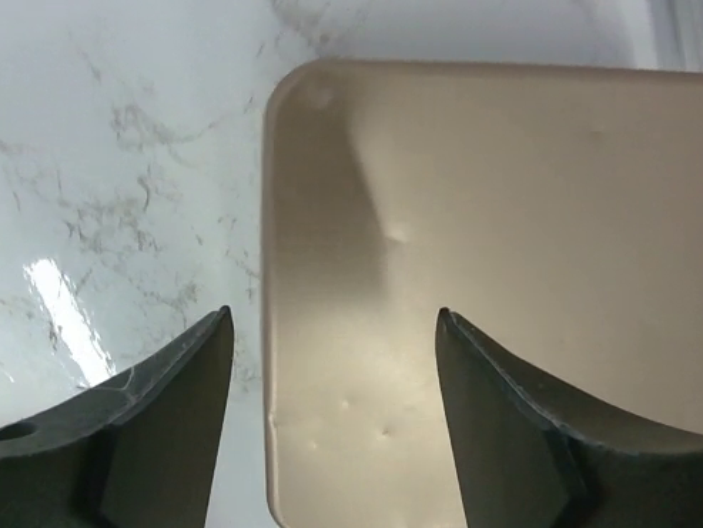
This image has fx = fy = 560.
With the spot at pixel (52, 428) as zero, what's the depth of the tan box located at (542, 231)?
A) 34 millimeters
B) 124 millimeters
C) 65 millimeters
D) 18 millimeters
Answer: B)
